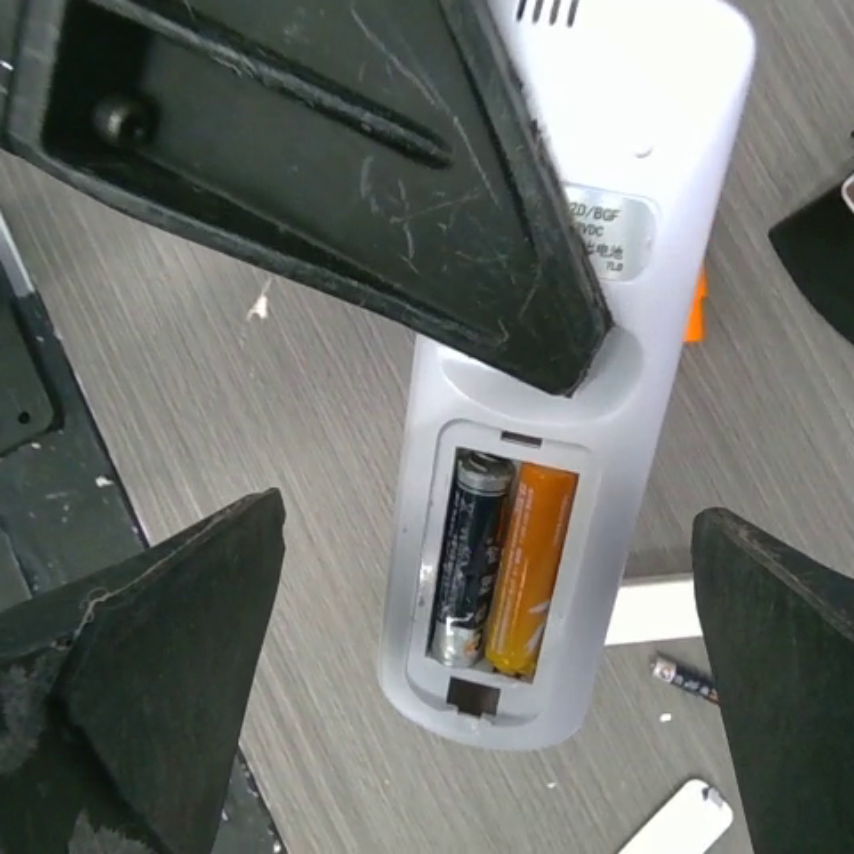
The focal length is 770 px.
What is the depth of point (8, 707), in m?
0.068
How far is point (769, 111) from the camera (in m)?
0.374
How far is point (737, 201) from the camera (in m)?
0.372
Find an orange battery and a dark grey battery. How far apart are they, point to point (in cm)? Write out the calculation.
Orange battery: at (543, 484), depth: about 13.1 cm
Dark grey battery: at (481, 472), depth: about 13.2 cm
Offset in the image plane: about 1.1 cm
Depth offset = 13.2 - 13.1 = 0.1 cm
Total distance = sqrt(offset in the image plane^2 + depth offset^2) = sqrt(1.1^2 + 0.1^2) = 1.1 cm
